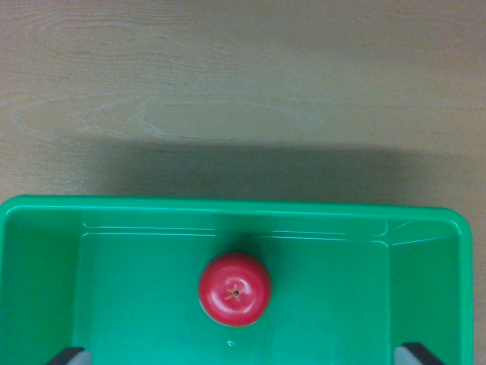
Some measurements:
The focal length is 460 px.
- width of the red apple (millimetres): 71
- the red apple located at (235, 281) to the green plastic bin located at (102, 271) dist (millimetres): 163
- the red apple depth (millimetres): 446
